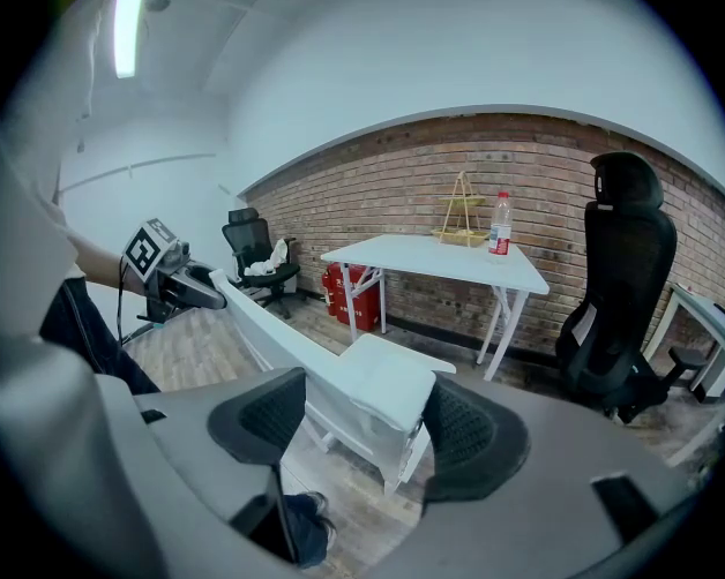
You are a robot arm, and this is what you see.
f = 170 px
Input: how far away is point <379, 173> from the camera in this shot
I need it in m. Just the number.
Output: 1.018
Input: what depth is point <415, 268> at
I need it in m. Just the number.
Output: 0.512
Input: What is the distance between the camera and point <493, 275> in m? Just the number.
Output: 0.412
Input: Check whether the distance from the camera to point <417, 295> is below 0.5 metres. (yes/no)
Output: No.
Input: Farther one, point <238, 268> or point <360, 219>?
Output: point <238, 268>
Input: Give the depth of point <424, 350> relative to the camera. I need it in m. Just the number.
Output: 1.167
